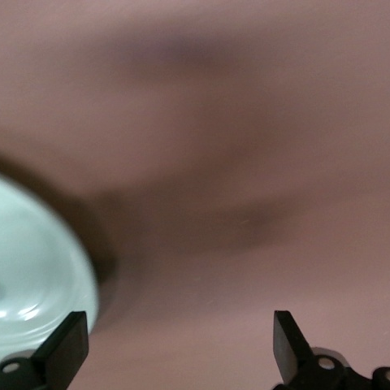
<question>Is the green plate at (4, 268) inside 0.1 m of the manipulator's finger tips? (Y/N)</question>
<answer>N.</answer>
